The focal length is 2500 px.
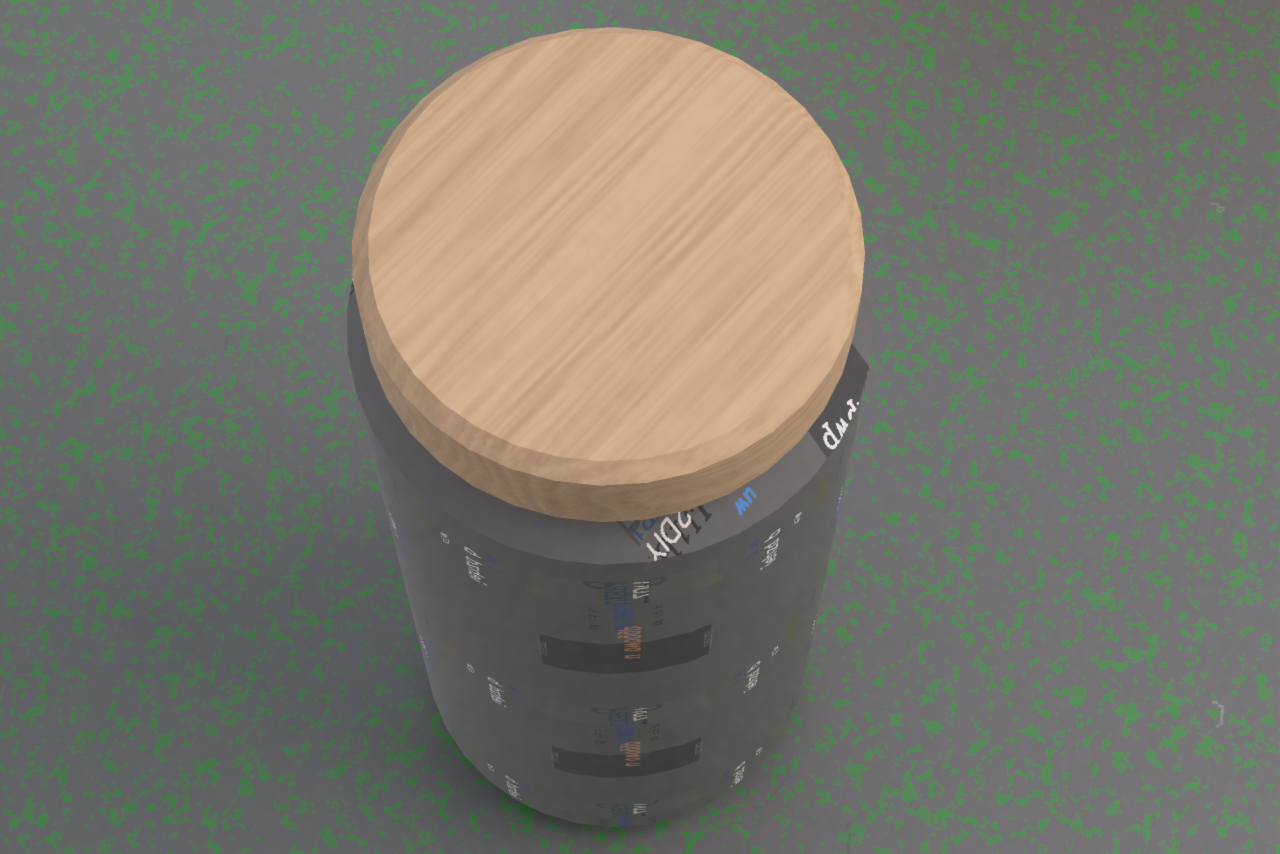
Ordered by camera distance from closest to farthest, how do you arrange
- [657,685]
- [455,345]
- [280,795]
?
1. [455,345]
2. [657,685]
3. [280,795]

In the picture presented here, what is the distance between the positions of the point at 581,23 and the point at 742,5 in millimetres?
30

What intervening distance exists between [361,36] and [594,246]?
195mm

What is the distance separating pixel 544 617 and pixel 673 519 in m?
0.030

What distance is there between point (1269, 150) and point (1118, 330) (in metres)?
0.047

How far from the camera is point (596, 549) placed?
0.930 ft

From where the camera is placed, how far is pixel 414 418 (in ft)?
0.906

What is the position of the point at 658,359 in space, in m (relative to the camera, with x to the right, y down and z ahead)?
(0.002, -0.007, 0.272)

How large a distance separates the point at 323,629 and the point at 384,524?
2.1 cm

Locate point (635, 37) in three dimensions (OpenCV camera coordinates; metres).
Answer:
(-0.001, -0.045, 0.288)

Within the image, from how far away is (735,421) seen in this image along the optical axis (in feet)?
0.884

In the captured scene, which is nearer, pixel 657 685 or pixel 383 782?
pixel 657 685

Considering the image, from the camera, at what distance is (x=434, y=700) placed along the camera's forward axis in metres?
0.411

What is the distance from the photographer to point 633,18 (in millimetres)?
462

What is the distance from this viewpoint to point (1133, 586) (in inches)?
16.48

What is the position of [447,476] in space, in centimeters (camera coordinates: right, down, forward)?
(-2.2, 0.6, 28.5)

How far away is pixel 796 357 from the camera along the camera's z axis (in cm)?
27.2

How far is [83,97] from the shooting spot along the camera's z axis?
1.493 feet

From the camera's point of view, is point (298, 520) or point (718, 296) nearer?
point (718, 296)

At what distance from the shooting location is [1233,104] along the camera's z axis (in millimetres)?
455

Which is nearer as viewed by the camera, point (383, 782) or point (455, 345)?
point (455, 345)

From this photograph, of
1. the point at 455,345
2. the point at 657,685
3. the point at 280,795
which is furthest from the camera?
the point at 280,795

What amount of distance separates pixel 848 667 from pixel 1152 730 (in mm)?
50
